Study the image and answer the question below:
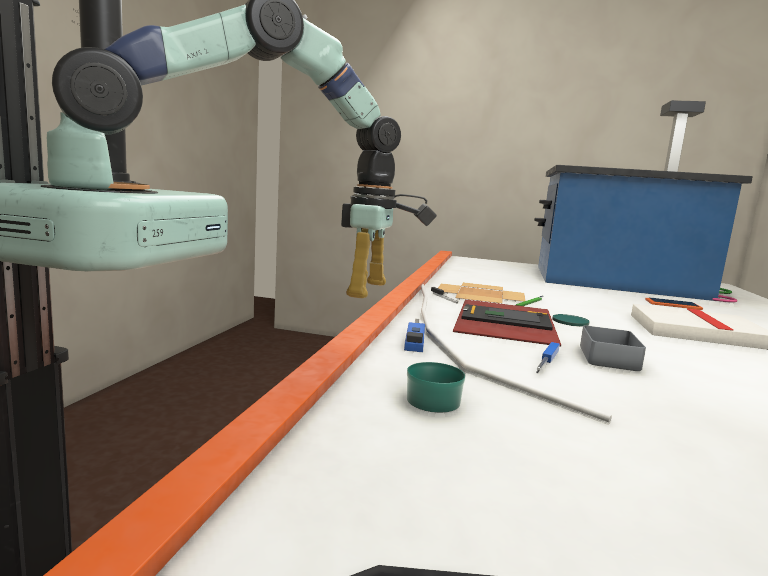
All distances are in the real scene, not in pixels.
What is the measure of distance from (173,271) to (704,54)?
3.36 meters

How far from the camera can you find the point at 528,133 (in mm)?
3141

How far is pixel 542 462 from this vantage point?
0.60 metres

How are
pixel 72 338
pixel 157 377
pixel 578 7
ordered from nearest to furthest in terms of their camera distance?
pixel 72 338, pixel 157 377, pixel 578 7

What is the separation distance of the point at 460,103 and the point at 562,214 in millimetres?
1634

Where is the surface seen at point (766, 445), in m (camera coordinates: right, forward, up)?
(0.535, 0.693, -0.221)

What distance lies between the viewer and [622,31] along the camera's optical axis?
2.92 metres

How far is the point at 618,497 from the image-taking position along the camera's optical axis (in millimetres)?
543

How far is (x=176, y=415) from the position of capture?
2.33 m

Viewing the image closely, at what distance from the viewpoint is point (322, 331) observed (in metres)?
3.72

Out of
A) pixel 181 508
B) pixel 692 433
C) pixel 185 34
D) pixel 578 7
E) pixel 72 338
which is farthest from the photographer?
pixel 578 7

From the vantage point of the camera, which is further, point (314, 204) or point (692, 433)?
point (314, 204)

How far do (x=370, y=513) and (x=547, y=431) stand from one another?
0.31 metres

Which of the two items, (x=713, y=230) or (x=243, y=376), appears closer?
(x=713, y=230)

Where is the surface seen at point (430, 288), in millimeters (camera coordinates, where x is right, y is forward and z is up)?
(154, 1641, -2)

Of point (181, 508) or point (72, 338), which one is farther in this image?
point (72, 338)

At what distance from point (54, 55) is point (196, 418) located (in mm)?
1675

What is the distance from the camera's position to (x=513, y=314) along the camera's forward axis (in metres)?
1.28

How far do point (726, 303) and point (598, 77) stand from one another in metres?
1.81

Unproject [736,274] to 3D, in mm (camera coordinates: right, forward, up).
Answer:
(2140, 3004, 82)

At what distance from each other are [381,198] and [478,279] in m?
1.22

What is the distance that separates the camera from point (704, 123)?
2.90 metres

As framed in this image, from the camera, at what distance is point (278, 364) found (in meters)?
3.06
